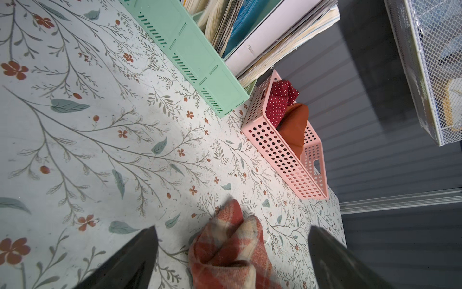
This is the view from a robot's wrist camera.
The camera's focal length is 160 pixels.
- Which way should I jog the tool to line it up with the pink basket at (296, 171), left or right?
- right
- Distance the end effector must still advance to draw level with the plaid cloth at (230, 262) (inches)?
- 2.6 inches
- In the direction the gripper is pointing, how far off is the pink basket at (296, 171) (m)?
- 0.302 meters
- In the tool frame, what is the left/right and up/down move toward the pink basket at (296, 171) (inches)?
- right: 7.1 inches; down: 6.8 inches
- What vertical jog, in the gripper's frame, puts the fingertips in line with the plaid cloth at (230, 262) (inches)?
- down: 5.8 inches
